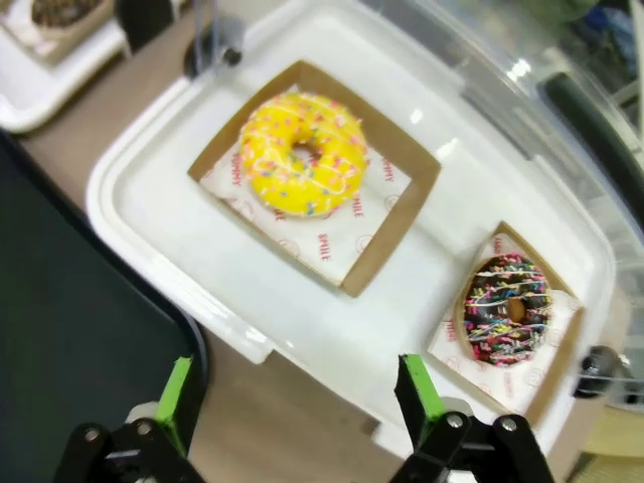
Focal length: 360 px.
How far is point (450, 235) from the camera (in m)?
0.294
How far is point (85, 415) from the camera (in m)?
0.213
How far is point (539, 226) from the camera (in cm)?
32.3
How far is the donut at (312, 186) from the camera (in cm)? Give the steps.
Physical size ≈ 9.0 cm
Edge pixels: (241, 158), (366, 150)
Size in the image = sqrt((366 - 241)^2 + (158 - 150)^2) = 125 px
Distance = focal length * physical size / size in the image = 360 * 9.0 / 125 = 25.9 cm
